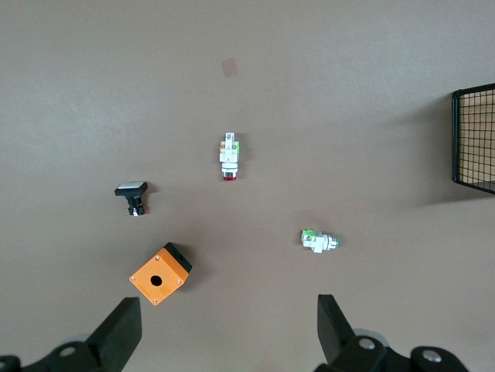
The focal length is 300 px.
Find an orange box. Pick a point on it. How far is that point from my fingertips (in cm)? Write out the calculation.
Where the fingertips would meet: at (231, 302), depth ≈ 16.4 cm
Orange box: at (162, 275), depth ≈ 54.0 cm
Ahead = object depth - fingertip depth = 54.0 - 16.4 = 37.6 cm
Right of the fingertips ≈ -14.7 cm
Down from the fingertips ≈ 9.3 cm
Distance = sqrt(ahead^2 + right^2 + down^2) = sqrt(37.6^2 + (-14.7)^2 + 9.3^2) = 41.4 cm
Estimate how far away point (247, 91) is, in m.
0.523
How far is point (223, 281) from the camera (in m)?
0.602
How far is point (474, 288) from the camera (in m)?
0.571
